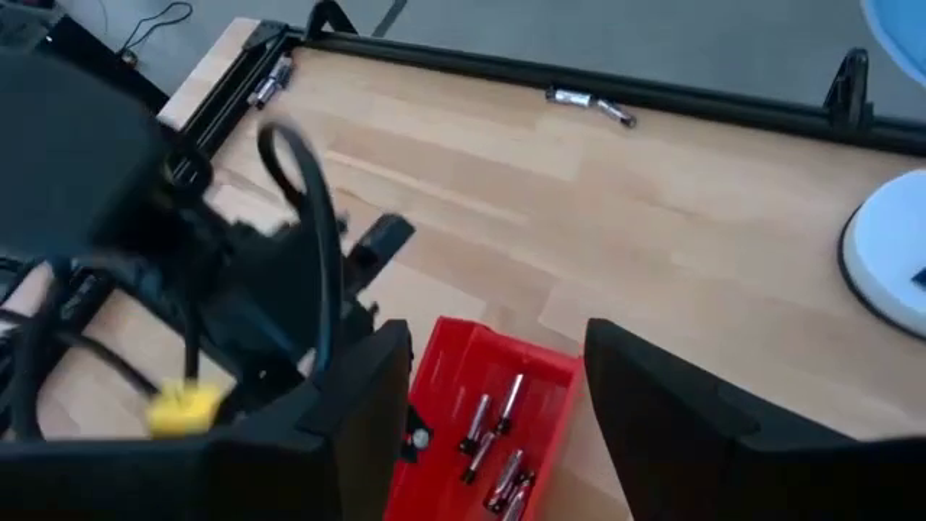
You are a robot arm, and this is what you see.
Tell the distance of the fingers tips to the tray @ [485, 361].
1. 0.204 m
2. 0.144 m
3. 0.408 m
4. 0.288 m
4
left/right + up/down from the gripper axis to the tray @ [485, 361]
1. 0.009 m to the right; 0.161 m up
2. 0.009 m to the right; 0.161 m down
2
